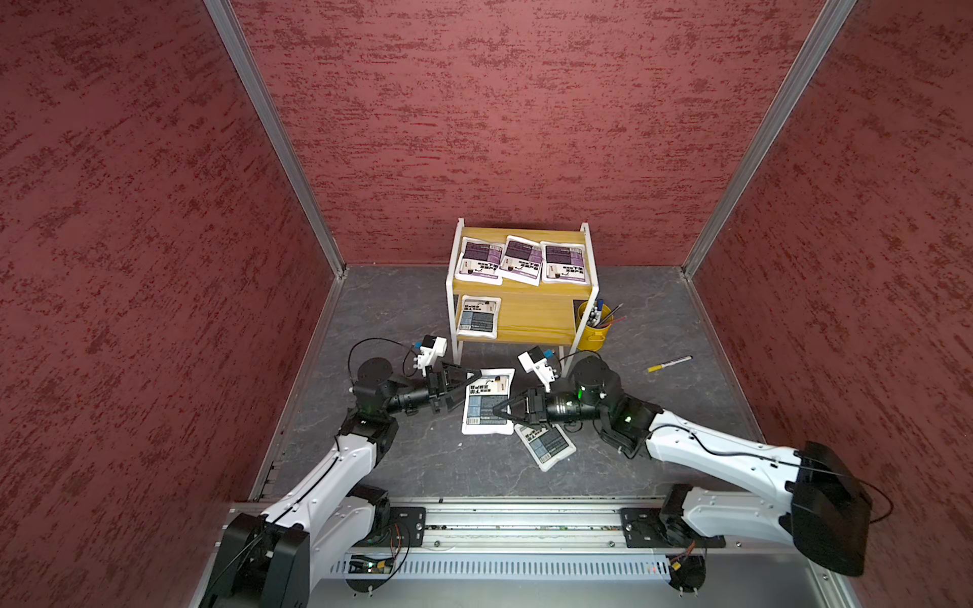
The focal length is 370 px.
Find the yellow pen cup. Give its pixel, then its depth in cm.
(599, 316), 98.3 cm
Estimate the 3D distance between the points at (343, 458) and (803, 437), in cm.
94.1
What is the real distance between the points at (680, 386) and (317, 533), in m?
0.870
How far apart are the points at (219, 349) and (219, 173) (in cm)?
35.6
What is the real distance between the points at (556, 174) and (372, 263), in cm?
68.6
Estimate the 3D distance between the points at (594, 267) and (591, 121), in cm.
39.7
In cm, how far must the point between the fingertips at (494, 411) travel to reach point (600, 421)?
19.4
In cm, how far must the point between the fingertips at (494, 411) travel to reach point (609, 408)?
21.2
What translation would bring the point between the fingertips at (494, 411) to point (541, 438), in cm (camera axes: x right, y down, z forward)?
10.8, 11.6, 17.9
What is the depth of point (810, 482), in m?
0.468
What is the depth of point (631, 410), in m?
0.599
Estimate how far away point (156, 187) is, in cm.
59.9
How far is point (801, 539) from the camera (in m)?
0.441
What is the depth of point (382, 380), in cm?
60.8
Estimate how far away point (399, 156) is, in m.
0.963
